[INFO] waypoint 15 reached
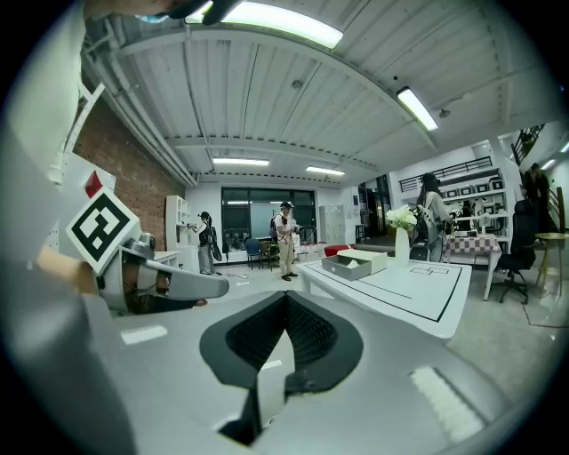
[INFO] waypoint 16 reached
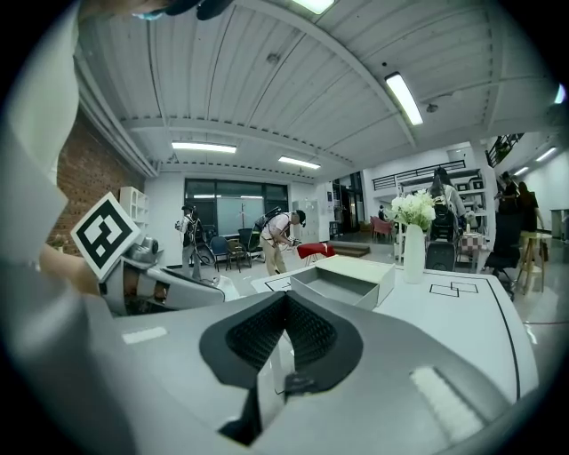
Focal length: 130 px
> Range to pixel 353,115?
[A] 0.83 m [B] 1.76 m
B
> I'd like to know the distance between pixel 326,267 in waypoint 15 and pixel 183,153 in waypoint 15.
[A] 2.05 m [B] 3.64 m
B
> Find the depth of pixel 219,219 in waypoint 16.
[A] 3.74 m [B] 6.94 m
A
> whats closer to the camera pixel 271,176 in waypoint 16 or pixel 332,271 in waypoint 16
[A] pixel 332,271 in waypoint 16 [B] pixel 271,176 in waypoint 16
A
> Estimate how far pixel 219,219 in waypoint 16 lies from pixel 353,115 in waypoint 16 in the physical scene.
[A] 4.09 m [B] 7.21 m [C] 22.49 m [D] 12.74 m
A
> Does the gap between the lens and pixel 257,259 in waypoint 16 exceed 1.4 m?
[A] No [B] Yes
B
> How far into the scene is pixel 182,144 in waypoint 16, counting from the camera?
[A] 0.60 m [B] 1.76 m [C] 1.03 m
B
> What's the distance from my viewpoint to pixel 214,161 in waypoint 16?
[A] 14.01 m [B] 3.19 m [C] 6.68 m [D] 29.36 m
B
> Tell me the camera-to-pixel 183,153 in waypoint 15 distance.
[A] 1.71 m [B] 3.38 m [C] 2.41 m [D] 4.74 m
C
